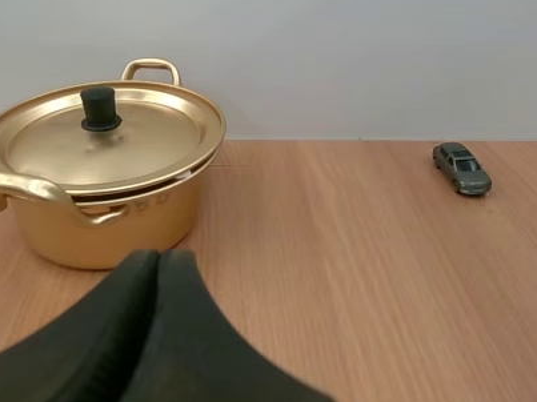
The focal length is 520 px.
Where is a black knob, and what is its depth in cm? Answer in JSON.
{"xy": [97, 99], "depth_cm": 34.3}
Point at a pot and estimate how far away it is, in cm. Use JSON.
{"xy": [97, 165], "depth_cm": 31.5}
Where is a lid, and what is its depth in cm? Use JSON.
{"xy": [100, 139], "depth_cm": 34.3}
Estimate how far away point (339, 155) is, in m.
0.47
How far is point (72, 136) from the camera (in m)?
0.35
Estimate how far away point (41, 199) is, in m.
0.27
